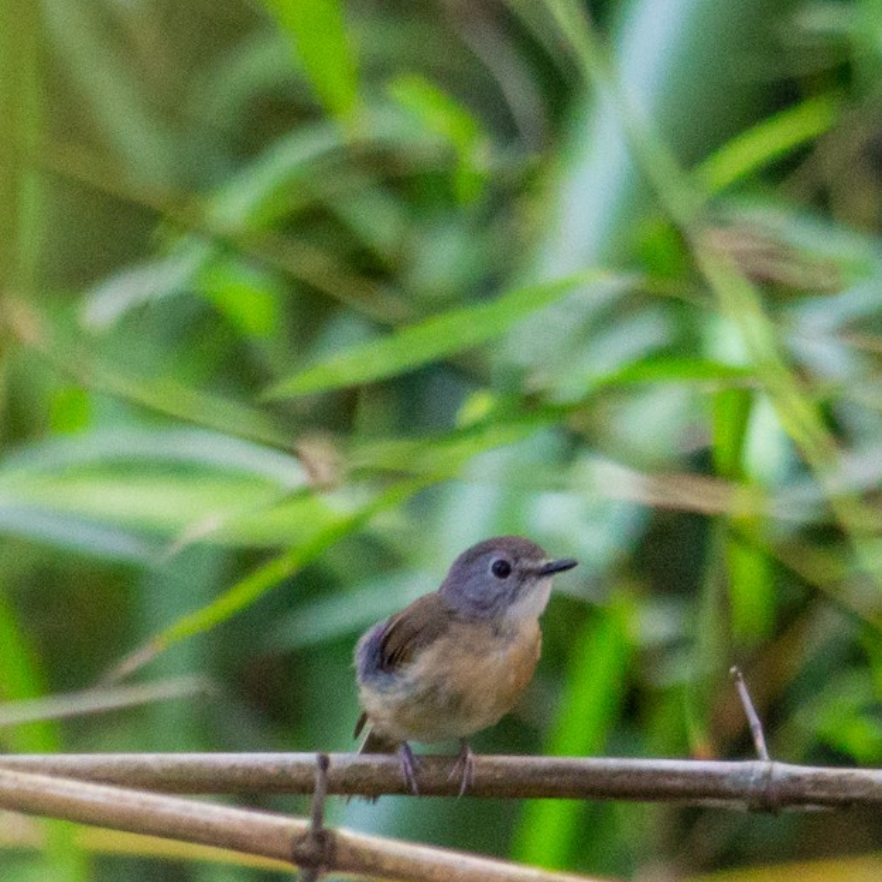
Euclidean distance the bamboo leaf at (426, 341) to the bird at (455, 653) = 0.095 m.
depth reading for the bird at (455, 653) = 0.760 m.
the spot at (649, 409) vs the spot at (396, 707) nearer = The spot at (396, 707).
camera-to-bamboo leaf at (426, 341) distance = 0.727 m.
